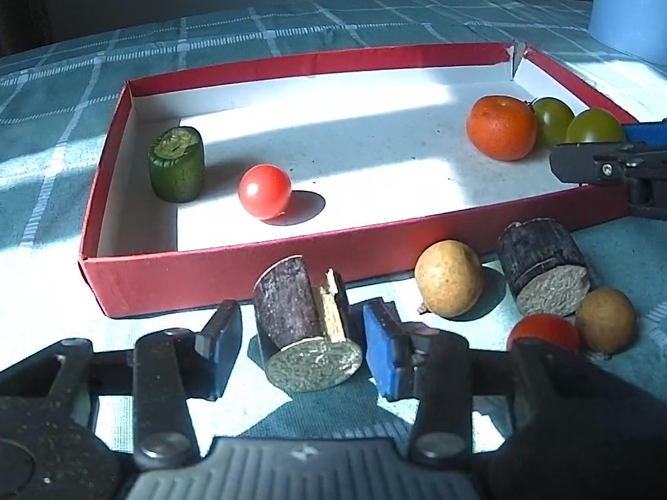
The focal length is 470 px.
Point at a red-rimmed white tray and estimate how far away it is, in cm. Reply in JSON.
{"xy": [367, 133], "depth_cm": 30.1}
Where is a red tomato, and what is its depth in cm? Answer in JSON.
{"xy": [266, 187], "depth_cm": 22.1}
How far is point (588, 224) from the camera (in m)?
0.215
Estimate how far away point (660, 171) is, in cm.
12.9
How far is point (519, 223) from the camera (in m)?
0.187
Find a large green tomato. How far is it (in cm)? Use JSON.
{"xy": [594, 125], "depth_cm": 19.9}
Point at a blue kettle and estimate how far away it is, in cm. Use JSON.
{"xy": [640, 14], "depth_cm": 45.4}
